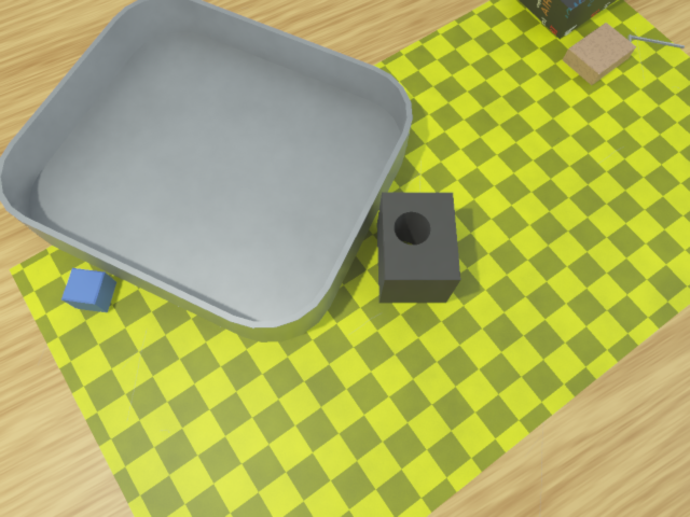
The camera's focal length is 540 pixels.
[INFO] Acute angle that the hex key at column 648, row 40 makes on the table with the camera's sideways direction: 14 degrees
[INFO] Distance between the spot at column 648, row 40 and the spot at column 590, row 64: 0.092 m
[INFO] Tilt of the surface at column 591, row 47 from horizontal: 0 degrees
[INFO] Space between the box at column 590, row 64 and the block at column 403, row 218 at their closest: 0.231 m
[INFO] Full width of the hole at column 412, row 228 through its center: 0.029 m
